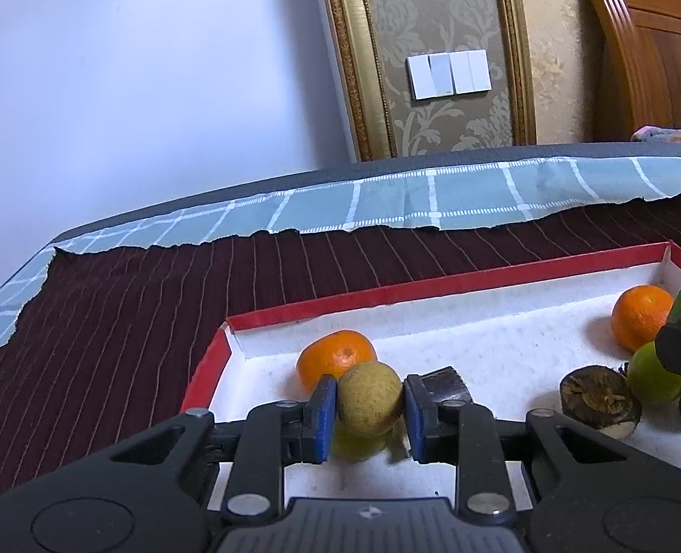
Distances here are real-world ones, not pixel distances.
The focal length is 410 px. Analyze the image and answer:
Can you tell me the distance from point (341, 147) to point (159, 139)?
0.406 metres

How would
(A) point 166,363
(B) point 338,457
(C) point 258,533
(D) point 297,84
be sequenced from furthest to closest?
(D) point 297,84
(A) point 166,363
(B) point 338,457
(C) point 258,533

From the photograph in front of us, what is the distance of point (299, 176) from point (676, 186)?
517mm

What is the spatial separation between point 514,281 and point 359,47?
2.018 feet

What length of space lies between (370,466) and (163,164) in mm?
839

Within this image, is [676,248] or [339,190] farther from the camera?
[339,190]

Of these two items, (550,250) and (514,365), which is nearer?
(514,365)

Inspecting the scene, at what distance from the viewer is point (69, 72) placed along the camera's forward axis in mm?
683

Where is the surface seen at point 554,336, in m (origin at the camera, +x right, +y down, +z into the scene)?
(0.128, 0.036, 0.220)

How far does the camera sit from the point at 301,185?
55.2 cm

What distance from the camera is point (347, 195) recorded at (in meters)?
0.480

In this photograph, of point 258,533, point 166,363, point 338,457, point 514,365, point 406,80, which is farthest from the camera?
point 406,80

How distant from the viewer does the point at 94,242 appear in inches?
22.96

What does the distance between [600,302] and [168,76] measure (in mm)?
863

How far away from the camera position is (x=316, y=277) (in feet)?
1.099

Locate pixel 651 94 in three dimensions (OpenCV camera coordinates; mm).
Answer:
(751, -458, 711)

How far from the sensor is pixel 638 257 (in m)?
0.226

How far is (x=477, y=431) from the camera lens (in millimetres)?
86

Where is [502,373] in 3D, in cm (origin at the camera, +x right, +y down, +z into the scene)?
(8.9, 5.3, 20.8)

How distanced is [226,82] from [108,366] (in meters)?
0.676

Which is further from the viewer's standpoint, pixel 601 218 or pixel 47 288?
pixel 47 288

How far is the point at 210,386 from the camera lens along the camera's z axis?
0.217 m

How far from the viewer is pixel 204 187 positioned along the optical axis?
0.870 metres
